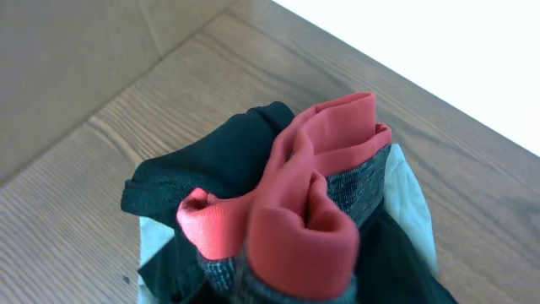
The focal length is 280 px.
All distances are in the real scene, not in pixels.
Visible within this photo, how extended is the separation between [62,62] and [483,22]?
47.6cm

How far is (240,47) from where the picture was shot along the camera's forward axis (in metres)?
0.427

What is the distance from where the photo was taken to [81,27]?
285 mm

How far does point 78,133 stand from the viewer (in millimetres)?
346

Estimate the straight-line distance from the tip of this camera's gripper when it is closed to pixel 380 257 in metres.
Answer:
0.206

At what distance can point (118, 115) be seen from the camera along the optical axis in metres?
0.361

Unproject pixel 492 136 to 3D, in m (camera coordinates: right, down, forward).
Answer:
(0.324, -0.023, 0.398)

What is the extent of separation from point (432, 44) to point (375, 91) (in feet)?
0.310

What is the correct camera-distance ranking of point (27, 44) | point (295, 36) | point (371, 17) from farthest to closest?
point (295, 36), point (371, 17), point (27, 44)

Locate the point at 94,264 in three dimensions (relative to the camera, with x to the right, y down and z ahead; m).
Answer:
(-0.187, 0.119, 0.286)

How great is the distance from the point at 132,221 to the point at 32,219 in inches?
4.26

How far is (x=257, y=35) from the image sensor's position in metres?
0.442

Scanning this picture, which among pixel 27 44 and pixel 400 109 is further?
pixel 400 109

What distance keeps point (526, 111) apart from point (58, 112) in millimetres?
589

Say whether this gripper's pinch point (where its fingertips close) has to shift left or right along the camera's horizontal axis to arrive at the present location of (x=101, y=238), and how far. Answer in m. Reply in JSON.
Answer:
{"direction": "left", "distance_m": 0.186}

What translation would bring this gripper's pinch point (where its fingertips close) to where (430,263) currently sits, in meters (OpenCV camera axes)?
(0.165, 0.081, 0.185)

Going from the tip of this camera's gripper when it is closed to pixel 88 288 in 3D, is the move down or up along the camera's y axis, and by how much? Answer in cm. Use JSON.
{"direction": "down", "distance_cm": 10.5}

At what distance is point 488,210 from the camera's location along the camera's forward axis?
1.147ft

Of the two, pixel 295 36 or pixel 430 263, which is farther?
pixel 295 36

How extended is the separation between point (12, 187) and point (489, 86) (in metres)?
0.607

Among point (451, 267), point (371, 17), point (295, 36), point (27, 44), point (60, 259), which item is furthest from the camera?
point (295, 36)

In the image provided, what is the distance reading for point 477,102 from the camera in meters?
0.390

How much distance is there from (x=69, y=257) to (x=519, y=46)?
55.2 centimetres

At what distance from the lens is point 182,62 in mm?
405

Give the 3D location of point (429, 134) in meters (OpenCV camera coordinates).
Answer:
(0.225, -0.025, 0.390)

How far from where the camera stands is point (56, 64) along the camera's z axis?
28.6 centimetres

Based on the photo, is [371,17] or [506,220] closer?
[506,220]
